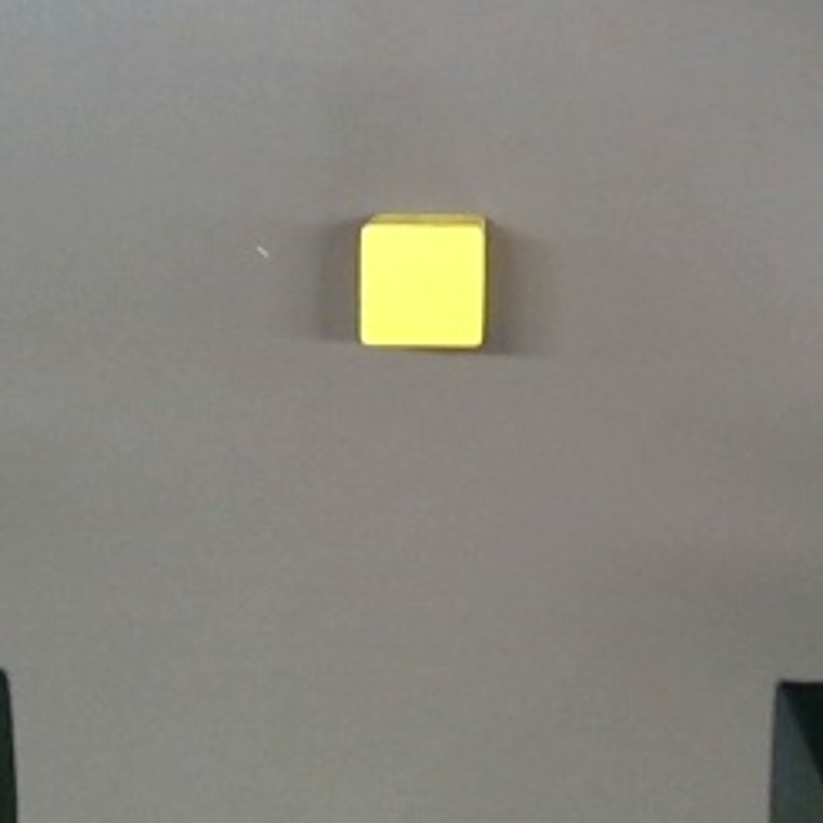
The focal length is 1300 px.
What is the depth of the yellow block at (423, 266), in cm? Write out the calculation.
Actual size ~ 5.3 cm
Opposite edges: (423, 215), (423, 346)
Size in pixels = 346 - 215 = 131 px
Depth = focal length * actual size / size in pixels = 1300 * 5.3 / 131 = 52.6 cm
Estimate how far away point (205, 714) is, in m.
0.599
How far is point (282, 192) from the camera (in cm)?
56.9
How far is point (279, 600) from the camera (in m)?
0.592
